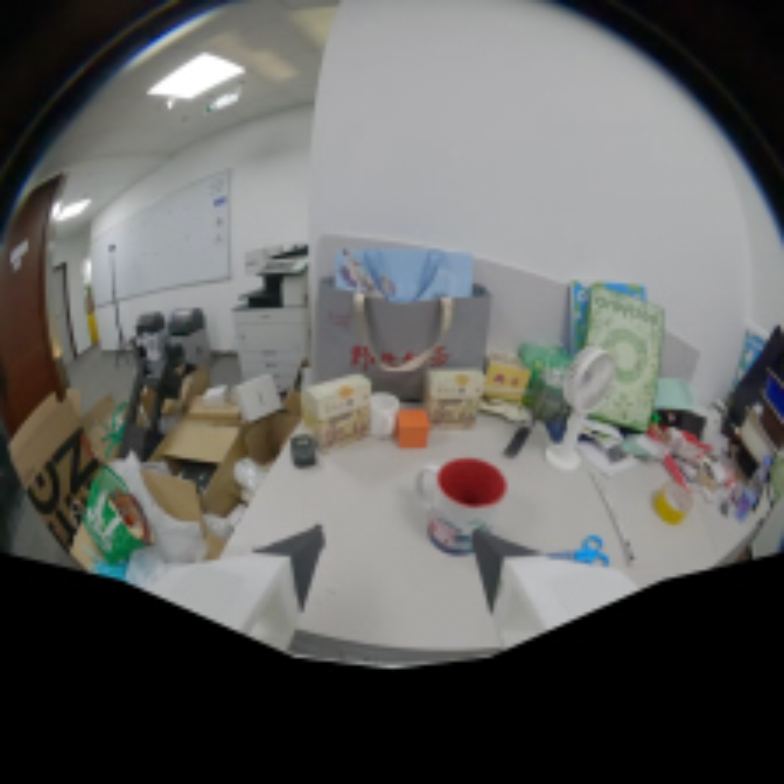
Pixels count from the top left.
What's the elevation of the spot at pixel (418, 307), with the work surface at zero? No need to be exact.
22 cm
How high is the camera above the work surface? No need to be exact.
33 cm
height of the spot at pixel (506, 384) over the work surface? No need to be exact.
6 cm
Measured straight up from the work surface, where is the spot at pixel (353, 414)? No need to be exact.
6 cm
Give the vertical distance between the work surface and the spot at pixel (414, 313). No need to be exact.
21 cm
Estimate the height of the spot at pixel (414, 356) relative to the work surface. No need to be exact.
13 cm
